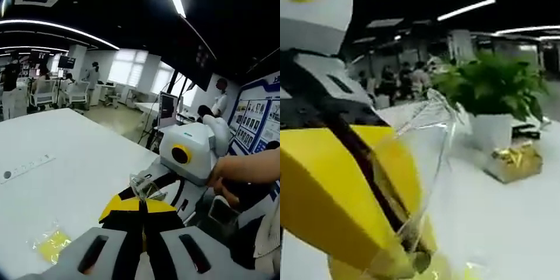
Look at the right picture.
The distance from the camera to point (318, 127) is 70 millimetres.
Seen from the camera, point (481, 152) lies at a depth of 807 millimetres.
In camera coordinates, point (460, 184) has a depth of 612 millimetres.
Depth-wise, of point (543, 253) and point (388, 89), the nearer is point (543, 253).
